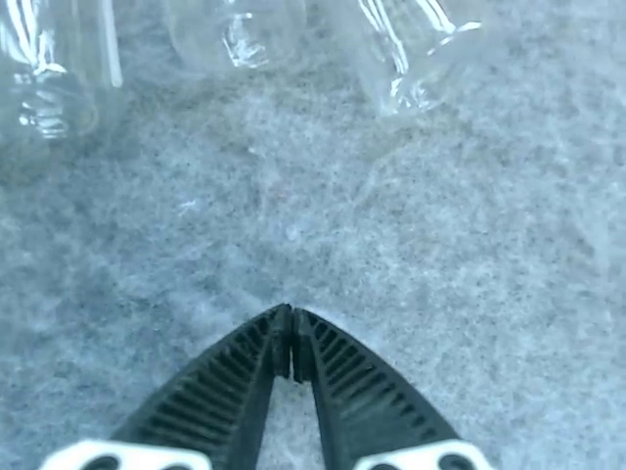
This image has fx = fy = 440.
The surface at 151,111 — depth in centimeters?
14.8
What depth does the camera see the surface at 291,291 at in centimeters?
13.7
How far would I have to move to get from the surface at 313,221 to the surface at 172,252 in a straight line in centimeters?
4.5
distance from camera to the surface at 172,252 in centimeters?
13.9
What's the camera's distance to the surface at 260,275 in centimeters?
13.8
